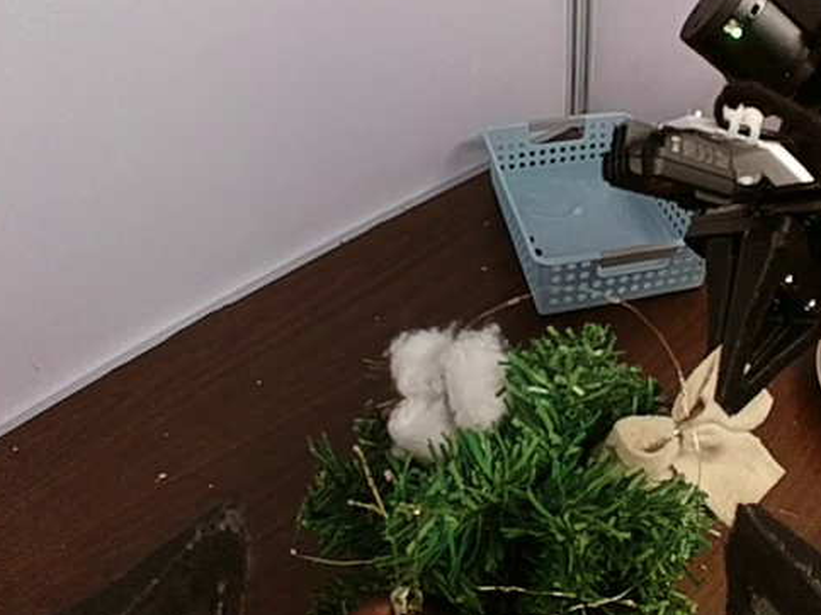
**Question:** Should a person facing the camera turn right to look at the beige bow?
**Answer:** no

**Question:** Does nudging the beige bow on its right side, as the camera sees it, move it farther or closer, relative to the white cotton tuft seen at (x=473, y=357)?
**Answer:** closer

